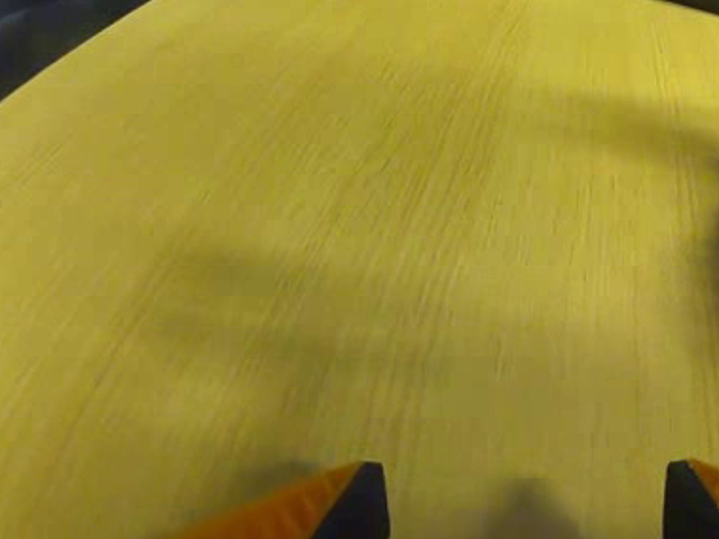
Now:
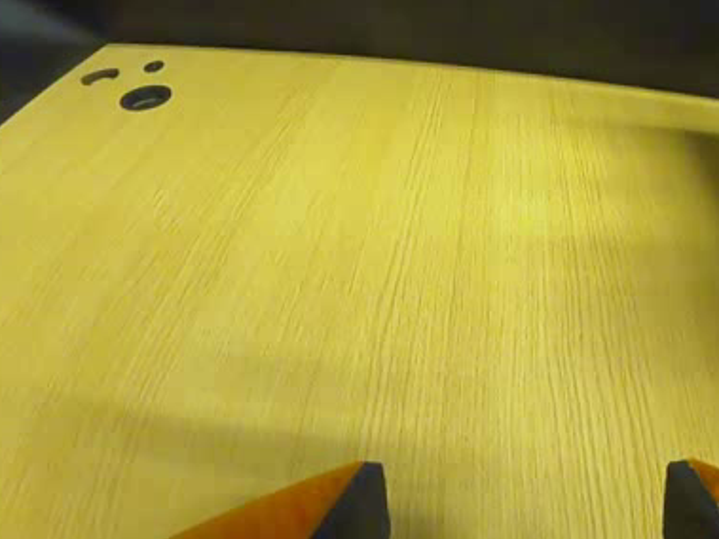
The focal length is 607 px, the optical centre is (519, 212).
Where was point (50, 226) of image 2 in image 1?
[244, 108]
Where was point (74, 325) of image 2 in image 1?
[302, 224]
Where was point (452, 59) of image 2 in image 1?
out of view
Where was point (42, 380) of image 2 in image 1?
[259, 293]
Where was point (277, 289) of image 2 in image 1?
[570, 200]
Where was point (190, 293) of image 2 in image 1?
[462, 195]
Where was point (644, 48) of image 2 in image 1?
out of view
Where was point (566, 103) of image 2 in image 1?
out of view
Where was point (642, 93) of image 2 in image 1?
out of view
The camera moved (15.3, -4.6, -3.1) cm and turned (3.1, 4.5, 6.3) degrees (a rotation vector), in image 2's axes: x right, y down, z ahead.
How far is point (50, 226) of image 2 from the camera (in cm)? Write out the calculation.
Match in image 1: (244, 108)
Lens distortion: too large to triangulate
Depth by eye ~ 35.7 cm
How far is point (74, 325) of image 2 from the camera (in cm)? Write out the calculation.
Match in image 1: (302, 224)
Lens distortion: too large to triangulate
Depth by eye ~ 29.8 cm
